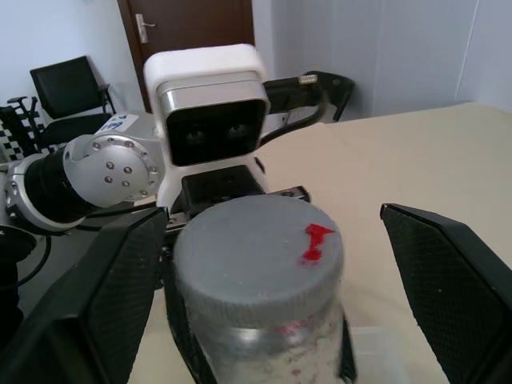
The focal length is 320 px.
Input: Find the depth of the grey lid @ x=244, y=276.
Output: 7.2 cm, roughly.
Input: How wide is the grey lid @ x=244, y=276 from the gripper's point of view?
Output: Roughly 4.0 cm.
